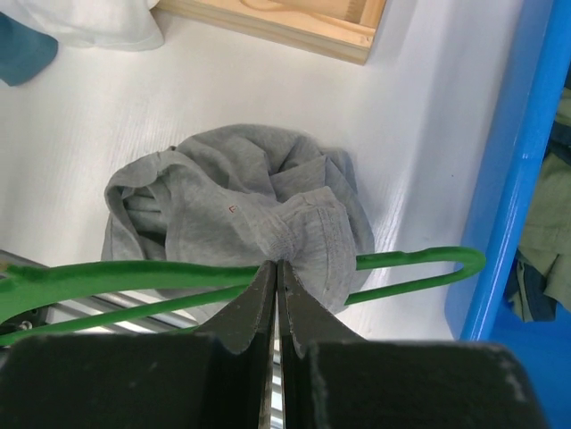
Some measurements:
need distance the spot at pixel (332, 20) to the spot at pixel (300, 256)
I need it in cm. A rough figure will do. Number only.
22
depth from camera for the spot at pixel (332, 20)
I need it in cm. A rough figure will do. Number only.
29
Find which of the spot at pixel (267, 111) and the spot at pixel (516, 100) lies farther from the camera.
spot at pixel (267, 111)
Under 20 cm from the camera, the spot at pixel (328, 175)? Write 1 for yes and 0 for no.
0
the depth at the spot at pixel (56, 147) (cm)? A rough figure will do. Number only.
39
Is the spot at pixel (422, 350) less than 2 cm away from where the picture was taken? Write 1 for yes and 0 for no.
0
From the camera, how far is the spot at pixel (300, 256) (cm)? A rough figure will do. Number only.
17
